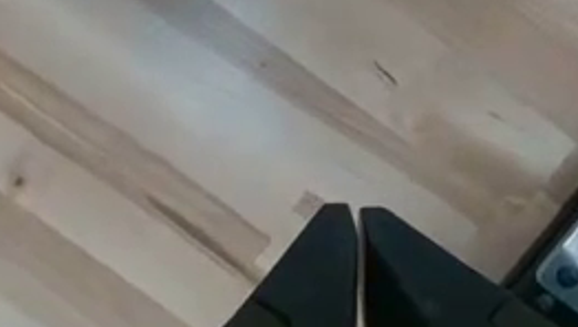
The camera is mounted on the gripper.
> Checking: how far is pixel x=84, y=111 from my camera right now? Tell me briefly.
From the viewpoint of this photo, pixel x=84, y=111 is 329 mm away.
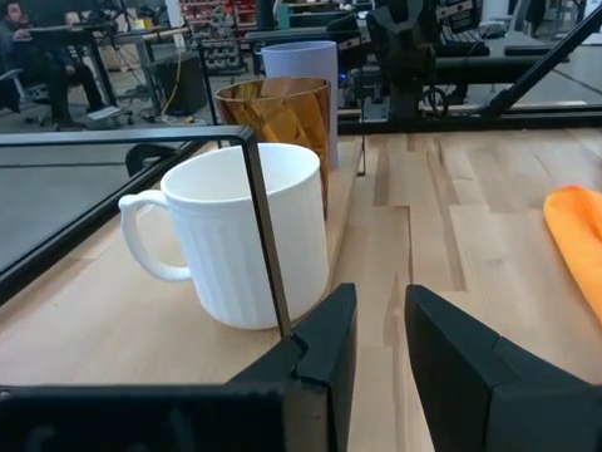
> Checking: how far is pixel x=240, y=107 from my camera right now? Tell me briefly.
From the viewpoint of this photo, pixel x=240, y=107 is 324 mm away.
